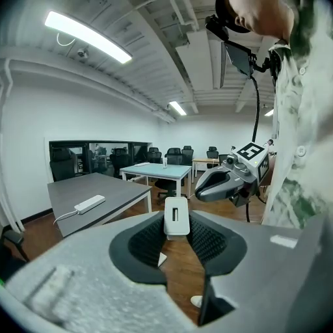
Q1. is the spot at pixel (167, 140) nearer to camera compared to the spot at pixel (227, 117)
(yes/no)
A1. no

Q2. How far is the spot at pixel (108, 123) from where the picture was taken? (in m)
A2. roughly 2.13 metres

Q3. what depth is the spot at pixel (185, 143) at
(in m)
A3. roughly 3.91 metres

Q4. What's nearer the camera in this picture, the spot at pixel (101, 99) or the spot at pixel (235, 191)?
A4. the spot at pixel (235, 191)

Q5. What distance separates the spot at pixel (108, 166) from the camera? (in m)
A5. roughly 2.49 metres

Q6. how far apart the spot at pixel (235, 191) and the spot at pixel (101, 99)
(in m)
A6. roughly 2.82 metres

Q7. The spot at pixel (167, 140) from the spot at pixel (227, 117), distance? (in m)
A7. roughly 2.61 metres

